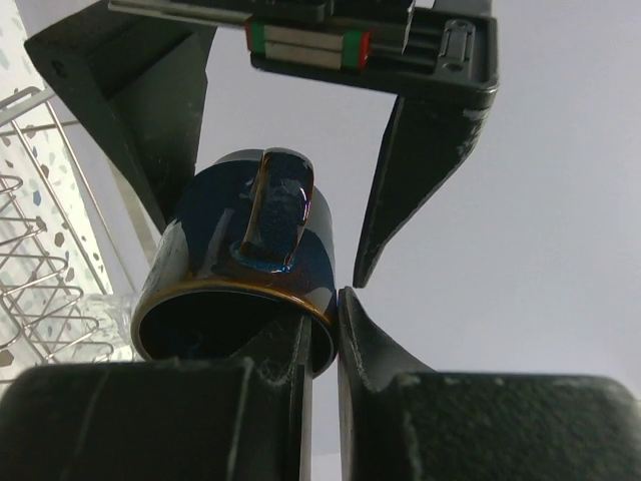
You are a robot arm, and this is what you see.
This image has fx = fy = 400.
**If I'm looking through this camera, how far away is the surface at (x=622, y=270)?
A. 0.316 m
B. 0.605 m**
B

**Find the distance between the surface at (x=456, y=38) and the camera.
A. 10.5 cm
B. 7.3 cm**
A

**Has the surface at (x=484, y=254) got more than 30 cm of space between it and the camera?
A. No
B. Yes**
B

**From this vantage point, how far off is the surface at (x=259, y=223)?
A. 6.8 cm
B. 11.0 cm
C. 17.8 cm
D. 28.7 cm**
B

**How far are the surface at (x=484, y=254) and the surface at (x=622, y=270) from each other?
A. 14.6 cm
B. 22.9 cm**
B

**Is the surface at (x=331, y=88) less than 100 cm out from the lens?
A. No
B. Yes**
B

